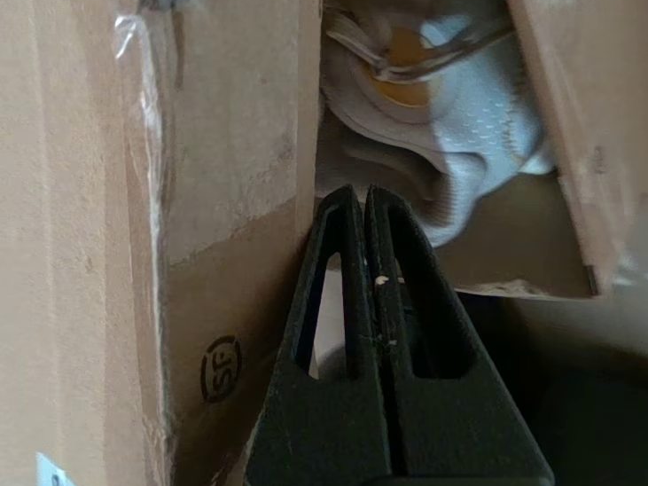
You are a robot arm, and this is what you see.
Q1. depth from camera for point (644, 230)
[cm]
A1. 32.7 centimeters

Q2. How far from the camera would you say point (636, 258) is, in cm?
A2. 34.4 centimeters

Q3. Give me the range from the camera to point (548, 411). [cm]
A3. 38.9 centimeters

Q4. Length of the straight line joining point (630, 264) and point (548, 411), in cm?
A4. 11.3 centimeters

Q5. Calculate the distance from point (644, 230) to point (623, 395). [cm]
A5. 12.6 centimeters

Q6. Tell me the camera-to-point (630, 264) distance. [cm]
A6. 35.0 centimeters

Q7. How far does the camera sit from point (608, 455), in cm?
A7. 36.4 centimeters

